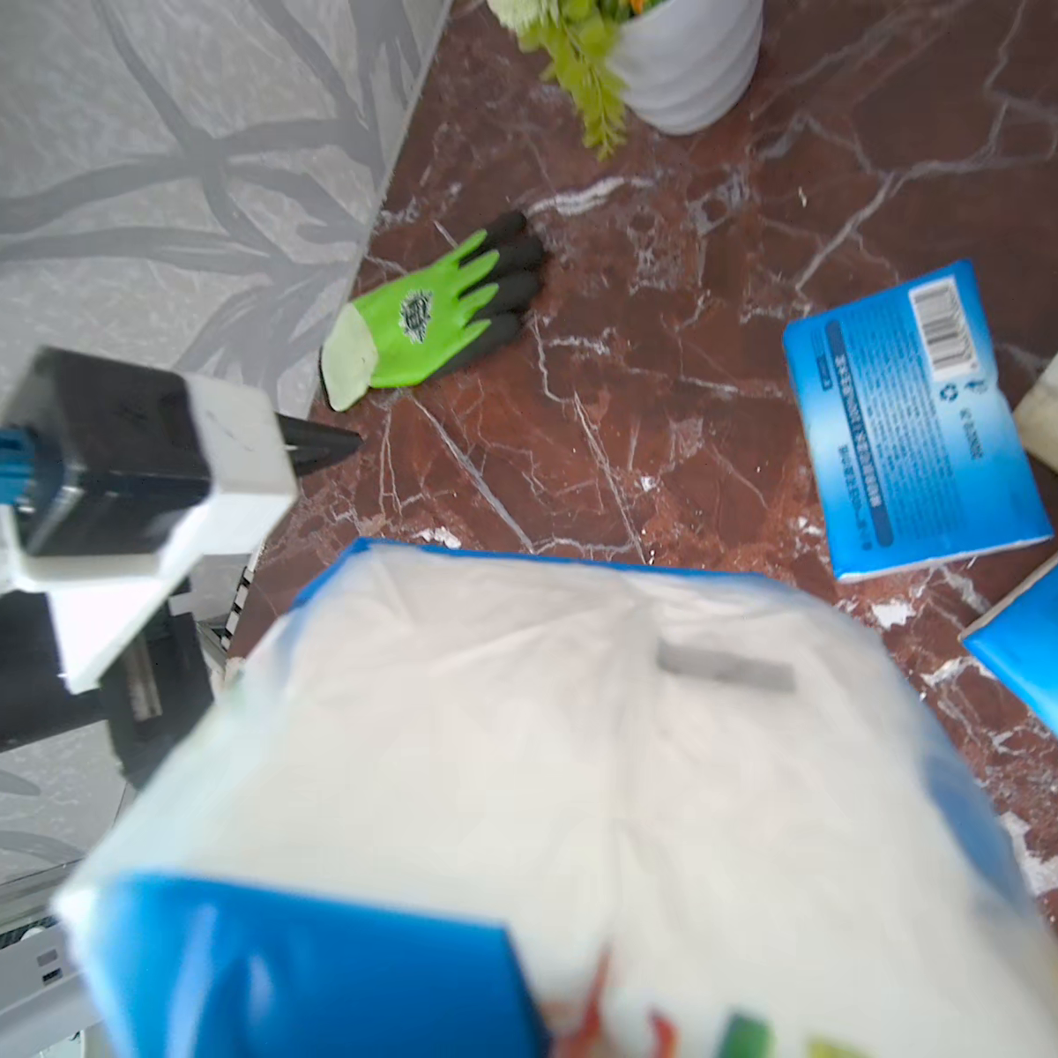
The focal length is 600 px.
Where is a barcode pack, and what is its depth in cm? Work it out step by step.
Pixel: (925, 479)
Edges: (866, 299), (945, 559)
Size in pixels = sqrt((945 - 866)**2 + (559 - 299)**2) = 272 px
Real size ~ 12.7 cm
Distance = focal length * real size / size in pixels = 600 * 12.7 / 272 = 28.0 cm
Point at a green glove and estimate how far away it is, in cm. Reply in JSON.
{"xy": [431, 321], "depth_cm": 51.3}
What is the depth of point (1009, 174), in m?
0.34
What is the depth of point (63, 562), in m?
0.13
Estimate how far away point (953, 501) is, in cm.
27.6
